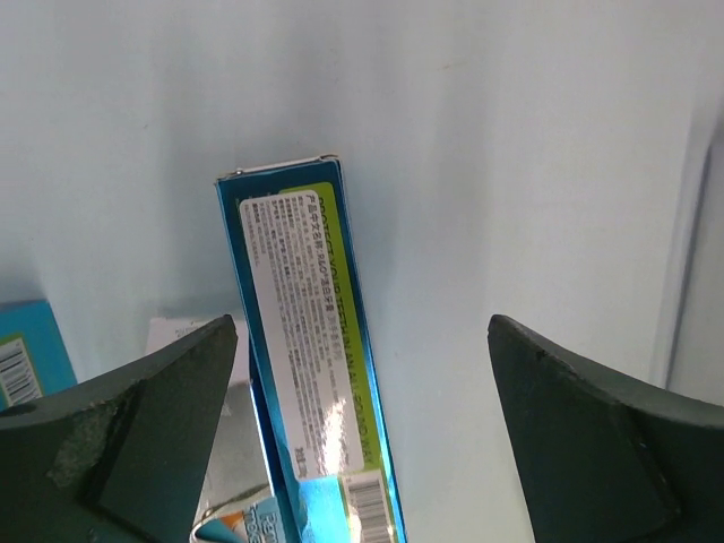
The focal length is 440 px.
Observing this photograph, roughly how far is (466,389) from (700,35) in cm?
20.1

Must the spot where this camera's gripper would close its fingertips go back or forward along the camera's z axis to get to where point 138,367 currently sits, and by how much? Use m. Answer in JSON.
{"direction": "back", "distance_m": 0.049}

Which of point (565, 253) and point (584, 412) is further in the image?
point (565, 253)

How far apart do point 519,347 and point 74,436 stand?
0.336ft

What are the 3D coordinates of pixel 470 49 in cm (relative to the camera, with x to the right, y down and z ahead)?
(4.7, -10.2, 19.9)

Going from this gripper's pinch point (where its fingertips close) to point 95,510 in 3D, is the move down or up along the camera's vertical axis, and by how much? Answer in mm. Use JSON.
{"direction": "down", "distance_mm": 22}

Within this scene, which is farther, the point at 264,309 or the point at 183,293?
the point at 183,293

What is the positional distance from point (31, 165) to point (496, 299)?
22.5 cm

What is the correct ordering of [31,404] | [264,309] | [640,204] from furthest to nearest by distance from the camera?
[640,204] → [264,309] → [31,404]

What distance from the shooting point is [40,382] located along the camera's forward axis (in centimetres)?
19.0

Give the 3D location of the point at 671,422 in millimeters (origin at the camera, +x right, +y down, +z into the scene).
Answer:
(43, 21, 62)

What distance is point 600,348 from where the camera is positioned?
0.229 m

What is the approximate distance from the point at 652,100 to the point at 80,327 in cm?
29.3

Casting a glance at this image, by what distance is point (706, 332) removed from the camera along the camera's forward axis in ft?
0.695

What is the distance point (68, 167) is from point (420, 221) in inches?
6.38

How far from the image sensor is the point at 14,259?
0.203m

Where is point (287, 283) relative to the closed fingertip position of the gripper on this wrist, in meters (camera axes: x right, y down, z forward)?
(-0.028, -0.014, 0.022)

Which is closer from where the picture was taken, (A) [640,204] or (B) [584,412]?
(B) [584,412]

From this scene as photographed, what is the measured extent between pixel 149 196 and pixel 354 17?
0.401 ft

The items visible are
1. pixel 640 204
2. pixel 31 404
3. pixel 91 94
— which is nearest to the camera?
pixel 31 404

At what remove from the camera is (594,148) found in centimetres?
21.0

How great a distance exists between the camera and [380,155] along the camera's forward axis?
0.205 metres

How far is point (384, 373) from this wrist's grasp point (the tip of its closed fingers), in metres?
0.081

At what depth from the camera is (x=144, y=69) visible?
0.630 ft

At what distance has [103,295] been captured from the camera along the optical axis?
208mm

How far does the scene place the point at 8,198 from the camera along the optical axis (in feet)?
0.649

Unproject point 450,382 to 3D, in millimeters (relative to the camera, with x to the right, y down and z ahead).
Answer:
(44, 55, 227)
